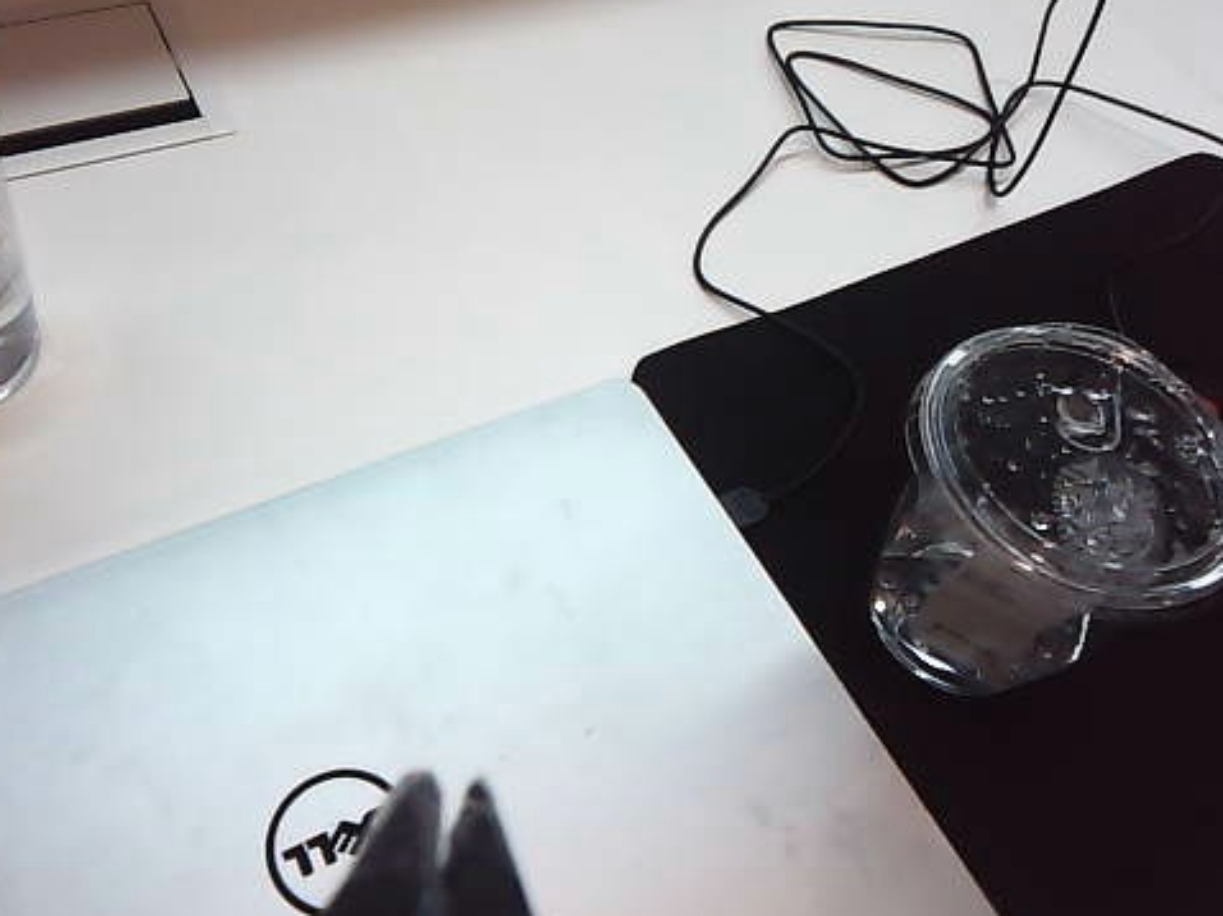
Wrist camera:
Prompt: To shift a zoomed-in viewing window from the round Dell logo over to the laptop, would the window move left or right?
Response: left

Prompt: To put the laptop at the image centre by sliding the object itself, should it move left or right?
Response: right

